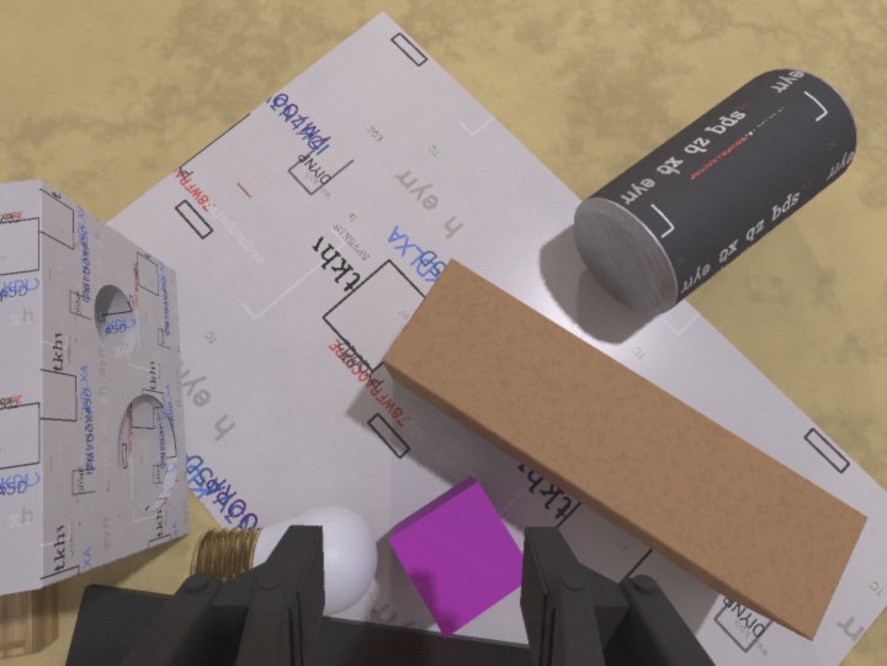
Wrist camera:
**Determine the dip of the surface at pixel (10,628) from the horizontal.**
0°

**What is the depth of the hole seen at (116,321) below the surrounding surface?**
1.3 centimeters

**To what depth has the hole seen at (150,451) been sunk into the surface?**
0.5 centimeters

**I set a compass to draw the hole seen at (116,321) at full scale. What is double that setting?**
3.0 centimeters

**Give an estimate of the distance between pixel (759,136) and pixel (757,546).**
17.2 centimeters

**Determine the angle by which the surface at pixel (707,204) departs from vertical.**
80°

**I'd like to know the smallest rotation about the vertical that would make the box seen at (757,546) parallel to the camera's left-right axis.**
33°

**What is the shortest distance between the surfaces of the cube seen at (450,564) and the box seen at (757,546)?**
1.9 centimeters

